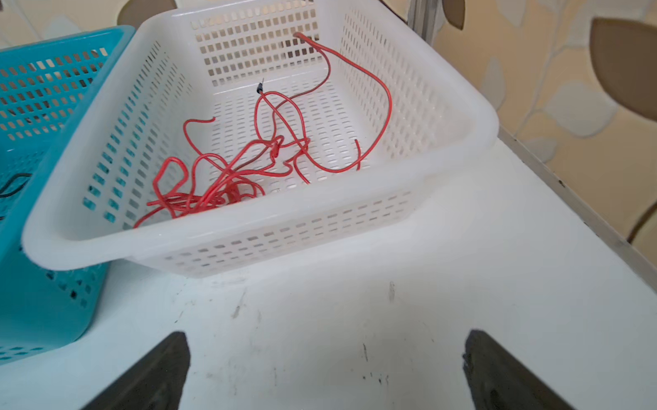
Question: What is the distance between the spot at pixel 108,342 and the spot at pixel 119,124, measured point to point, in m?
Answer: It comes to 0.155 m.

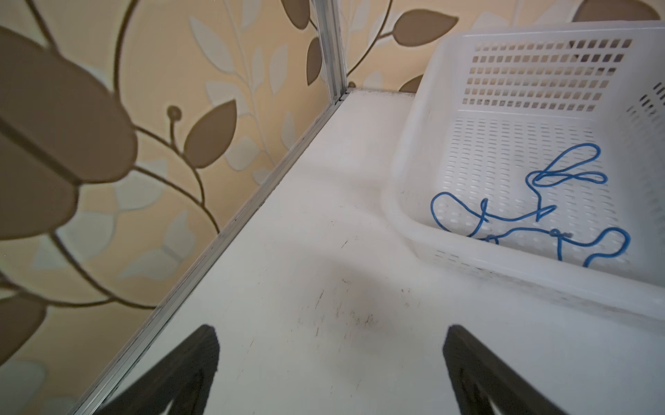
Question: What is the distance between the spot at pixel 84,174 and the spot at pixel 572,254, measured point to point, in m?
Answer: It comes to 0.464 m.

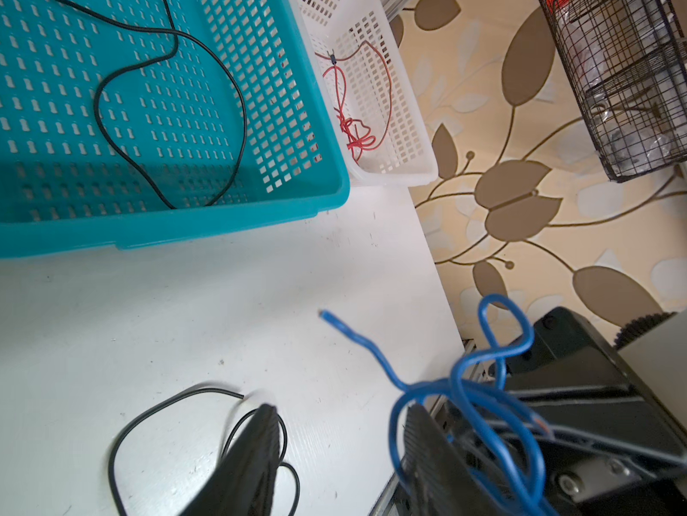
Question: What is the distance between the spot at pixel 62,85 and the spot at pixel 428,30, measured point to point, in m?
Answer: It comes to 0.649 m.

